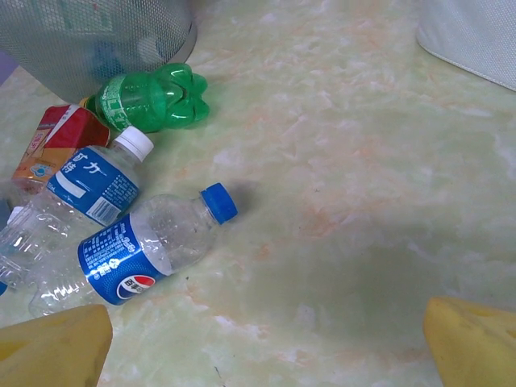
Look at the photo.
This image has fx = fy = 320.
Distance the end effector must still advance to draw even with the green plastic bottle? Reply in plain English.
The green plastic bottle: 23.6 cm.
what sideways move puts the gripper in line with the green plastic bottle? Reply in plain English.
9.8 cm left, approximately.
